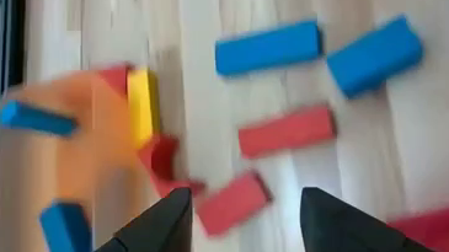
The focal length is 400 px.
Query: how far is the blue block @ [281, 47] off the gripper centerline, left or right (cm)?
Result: About 4.5 cm right, I think.
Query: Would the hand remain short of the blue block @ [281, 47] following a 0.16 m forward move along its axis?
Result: Yes
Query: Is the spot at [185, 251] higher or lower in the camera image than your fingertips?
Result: In the camera image, the spot at [185, 251] appears lower than the fingertips.
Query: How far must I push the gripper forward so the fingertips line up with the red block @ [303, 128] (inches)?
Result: 7.6 in from the fingertips.
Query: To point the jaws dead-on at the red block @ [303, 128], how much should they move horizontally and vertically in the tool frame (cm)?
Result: It's 5.9 cm right and 4.2 cm down.
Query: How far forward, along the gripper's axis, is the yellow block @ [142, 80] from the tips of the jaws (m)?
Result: Roughly 0.286 m.
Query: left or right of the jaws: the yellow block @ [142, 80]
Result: I'd say left.
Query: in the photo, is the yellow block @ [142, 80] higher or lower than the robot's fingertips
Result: The yellow block @ [142, 80] is higher in the photo.
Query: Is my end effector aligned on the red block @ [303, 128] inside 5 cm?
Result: No
